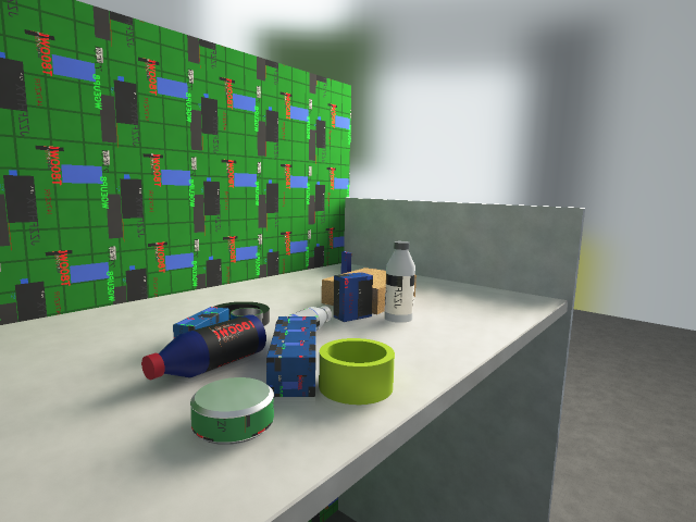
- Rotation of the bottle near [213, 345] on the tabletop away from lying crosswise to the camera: 53°
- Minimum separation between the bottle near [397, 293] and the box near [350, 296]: 25 mm
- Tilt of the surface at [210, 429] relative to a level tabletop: 90°
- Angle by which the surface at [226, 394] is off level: 0°
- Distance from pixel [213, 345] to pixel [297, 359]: 129 mm
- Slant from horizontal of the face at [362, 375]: 90°
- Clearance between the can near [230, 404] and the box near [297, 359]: 22 mm
